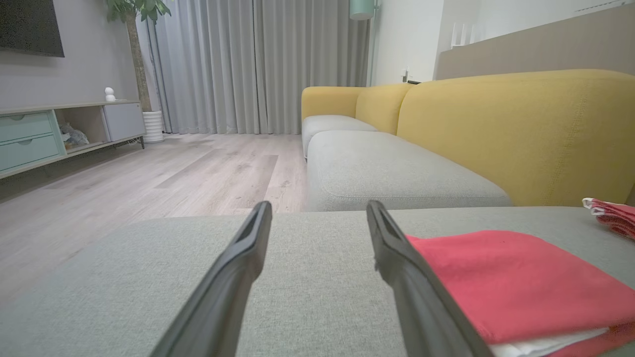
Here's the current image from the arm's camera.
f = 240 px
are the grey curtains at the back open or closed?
closed
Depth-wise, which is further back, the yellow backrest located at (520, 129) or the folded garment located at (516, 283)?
yellow backrest
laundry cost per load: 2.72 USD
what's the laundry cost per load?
It's 2.72 USD per load.
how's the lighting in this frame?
The room is bright and evenly lit, with a slightly washed-out look.
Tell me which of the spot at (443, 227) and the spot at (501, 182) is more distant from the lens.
spot at (501, 182)
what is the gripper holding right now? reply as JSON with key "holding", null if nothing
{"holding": null}
